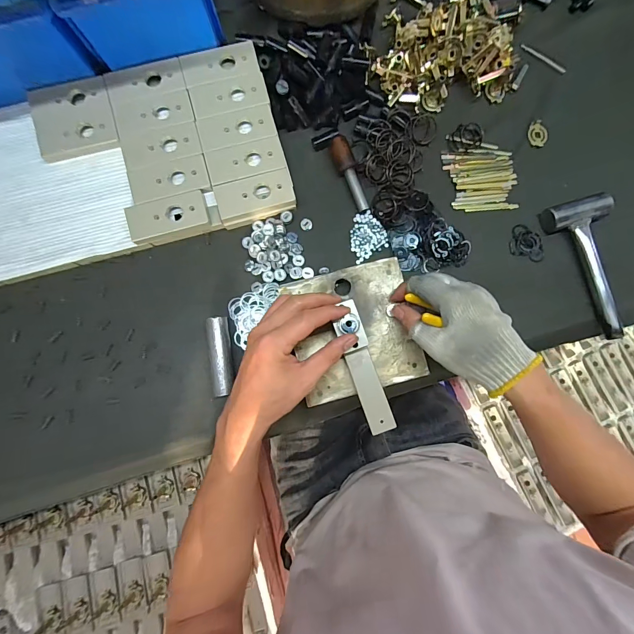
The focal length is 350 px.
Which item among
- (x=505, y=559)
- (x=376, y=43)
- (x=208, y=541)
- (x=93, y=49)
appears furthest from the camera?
(x=376, y=43)

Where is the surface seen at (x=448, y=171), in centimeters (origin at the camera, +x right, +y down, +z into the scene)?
(17.2, -18.8, 45.1)

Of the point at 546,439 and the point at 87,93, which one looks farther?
the point at 87,93

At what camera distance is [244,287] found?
1.462 feet

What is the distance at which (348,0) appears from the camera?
0.428 m

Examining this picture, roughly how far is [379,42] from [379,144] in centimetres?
15.0

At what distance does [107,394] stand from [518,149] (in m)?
0.600

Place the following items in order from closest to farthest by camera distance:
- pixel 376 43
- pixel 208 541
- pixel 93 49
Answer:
pixel 208 541
pixel 93 49
pixel 376 43

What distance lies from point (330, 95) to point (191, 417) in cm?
43.8

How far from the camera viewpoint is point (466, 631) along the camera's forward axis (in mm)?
215

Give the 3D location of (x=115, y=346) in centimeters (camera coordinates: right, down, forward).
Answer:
(-24.5, 3.7, 44.2)

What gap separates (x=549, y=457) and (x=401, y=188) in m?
0.360

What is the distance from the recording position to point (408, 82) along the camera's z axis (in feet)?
1.433

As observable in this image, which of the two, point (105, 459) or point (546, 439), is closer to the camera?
point (546, 439)

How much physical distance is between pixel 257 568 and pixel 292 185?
0.642m

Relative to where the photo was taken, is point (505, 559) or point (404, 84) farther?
point (404, 84)

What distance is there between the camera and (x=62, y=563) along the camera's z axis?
64.0 cm

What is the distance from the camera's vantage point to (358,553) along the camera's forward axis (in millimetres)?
373

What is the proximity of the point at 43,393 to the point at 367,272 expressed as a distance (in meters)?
0.415

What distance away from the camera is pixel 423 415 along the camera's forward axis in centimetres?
53.6

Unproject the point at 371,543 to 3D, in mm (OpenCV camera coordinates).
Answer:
(61, 246, 367)

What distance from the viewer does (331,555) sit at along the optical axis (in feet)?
1.348

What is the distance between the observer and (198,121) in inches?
17.60
